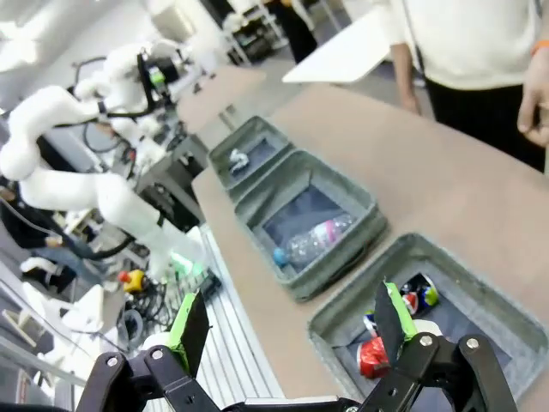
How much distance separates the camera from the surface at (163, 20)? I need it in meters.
roughly 5.032 m

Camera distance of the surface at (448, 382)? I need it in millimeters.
roughly 85 mm

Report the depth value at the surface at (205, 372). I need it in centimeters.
roughly 72.9 cm

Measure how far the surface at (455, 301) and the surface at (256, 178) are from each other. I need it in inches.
roughly 21.5 in

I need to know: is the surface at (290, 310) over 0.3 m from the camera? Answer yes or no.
yes

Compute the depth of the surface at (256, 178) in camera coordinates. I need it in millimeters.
roughly 787 mm

